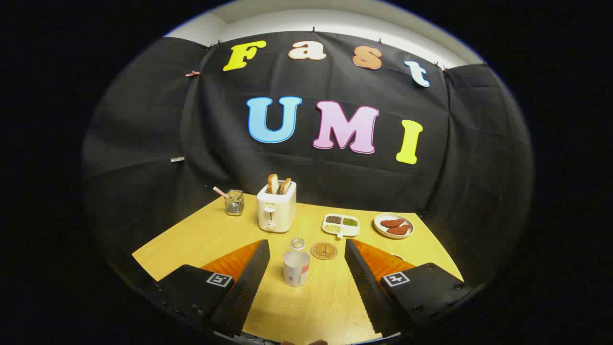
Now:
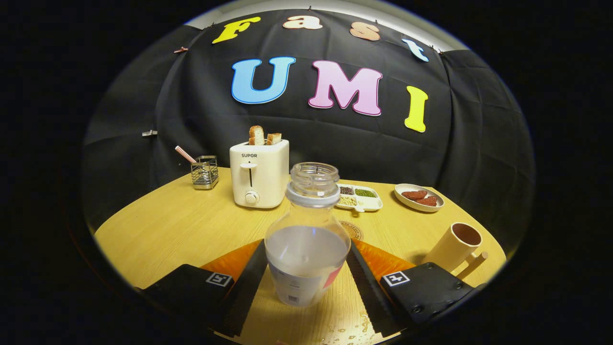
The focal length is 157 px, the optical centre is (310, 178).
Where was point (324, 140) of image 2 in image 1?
[325, 175]
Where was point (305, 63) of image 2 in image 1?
[310, 104]
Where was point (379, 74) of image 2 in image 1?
[376, 112]
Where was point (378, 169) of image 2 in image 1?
[369, 197]
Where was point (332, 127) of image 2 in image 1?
[332, 164]
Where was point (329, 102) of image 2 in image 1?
[330, 143]
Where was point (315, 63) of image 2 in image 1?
[318, 104]
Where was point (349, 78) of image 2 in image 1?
[348, 119]
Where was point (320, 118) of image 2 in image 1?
[323, 157]
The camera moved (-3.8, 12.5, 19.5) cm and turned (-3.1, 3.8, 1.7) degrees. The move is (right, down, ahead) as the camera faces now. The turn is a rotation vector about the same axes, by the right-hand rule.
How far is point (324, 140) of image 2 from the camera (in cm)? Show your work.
Same point in image 1: (325, 175)
Lens distortion: too large to triangulate
Depth: about 68.5 cm
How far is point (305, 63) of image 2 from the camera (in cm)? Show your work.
Same point in image 1: (310, 104)
Lens distortion: too large to triangulate
Depth: about 55.2 cm
